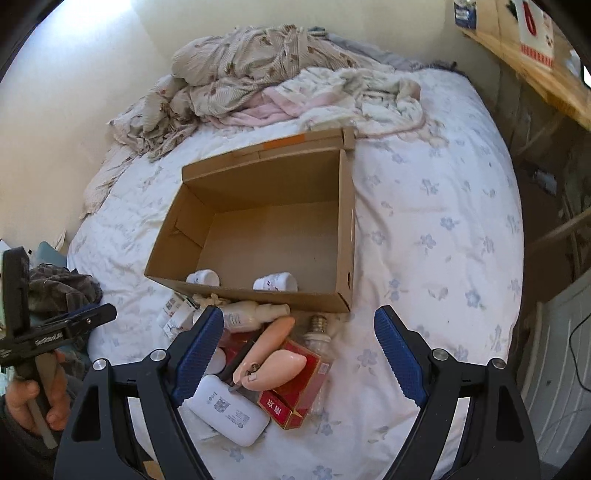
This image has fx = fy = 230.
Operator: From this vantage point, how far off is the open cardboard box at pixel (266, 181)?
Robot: From the lens, the open cardboard box at pixel (266, 181) is about 0.340 m away.
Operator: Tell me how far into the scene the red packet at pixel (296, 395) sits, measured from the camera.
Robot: The red packet at pixel (296, 395) has a depth from the camera of 0.186 m.
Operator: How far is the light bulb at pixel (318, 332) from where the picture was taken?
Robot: The light bulb at pixel (318, 332) has a depth from the camera of 0.247 m.
